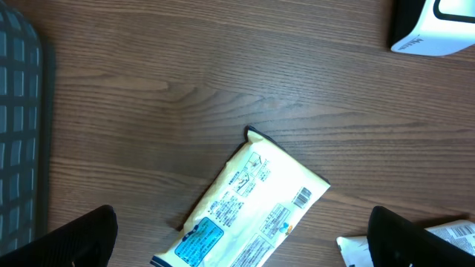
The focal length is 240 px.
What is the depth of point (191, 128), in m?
0.34
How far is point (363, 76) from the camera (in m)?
0.34
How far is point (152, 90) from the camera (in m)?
0.33
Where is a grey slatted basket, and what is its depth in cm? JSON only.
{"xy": [27, 78], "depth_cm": 25.7}
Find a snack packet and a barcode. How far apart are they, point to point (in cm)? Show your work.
Snack packet: pixel (263, 193), depth ~ 31.9 cm
Barcode: pixel (302, 199), depth ~ 30.9 cm
Offset across the image ~ 5.0 cm
Depth offset = 31.9 - 30.9 = 1.0 cm
Distance = sqrt(offset across the image**2 + depth offset**2) = sqrt(5.0**2 + 1.0**2) = 5.1 cm
